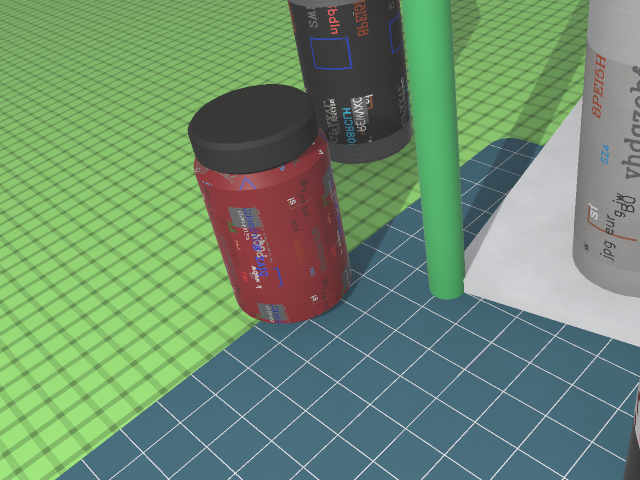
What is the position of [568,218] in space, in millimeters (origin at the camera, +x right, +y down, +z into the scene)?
(129, -11, 362)

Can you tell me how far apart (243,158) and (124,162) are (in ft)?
0.831

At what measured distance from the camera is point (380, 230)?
0.394 metres

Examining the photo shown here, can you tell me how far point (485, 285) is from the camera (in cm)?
33.3

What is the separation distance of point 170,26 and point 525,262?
51.9 centimetres

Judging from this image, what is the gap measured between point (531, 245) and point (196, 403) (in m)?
0.180

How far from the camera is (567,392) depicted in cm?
28.8

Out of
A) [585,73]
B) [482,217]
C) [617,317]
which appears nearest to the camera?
[585,73]

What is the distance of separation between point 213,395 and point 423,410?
95 millimetres

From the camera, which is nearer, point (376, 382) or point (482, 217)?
point (376, 382)

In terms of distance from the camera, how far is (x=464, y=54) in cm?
55.8

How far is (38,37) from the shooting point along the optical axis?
77.2 cm

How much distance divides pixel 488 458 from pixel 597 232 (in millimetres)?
110

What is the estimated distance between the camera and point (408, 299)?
1.137ft

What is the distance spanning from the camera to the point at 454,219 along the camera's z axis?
31.4 cm

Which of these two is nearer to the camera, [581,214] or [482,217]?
[581,214]

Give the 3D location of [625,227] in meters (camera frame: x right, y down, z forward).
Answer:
(0.128, -0.005, 0.292)

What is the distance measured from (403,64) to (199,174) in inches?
7.32

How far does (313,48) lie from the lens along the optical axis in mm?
415

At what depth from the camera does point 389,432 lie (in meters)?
0.287

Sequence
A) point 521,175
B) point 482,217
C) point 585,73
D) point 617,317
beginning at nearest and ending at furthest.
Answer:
point 585,73, point 617,317, point 482,217, point 521,175

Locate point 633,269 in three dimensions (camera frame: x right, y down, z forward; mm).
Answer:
(136, 13, 303)

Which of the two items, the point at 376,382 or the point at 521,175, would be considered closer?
the point at 376,382
